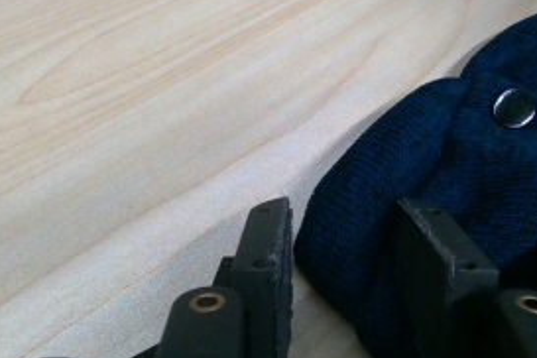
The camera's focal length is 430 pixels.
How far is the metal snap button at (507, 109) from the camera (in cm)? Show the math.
Real span: about 1.1 cm
Edge pixels: (492, 109), (534, 109)
Span in the image = 534 - 492 = 42 px
Distance = focal length * real span / span in the image = 430 * 1.1 / 42 = 11.3 cm
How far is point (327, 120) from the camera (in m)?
0.137
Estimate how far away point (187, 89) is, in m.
0.135
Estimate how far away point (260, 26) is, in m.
0.151
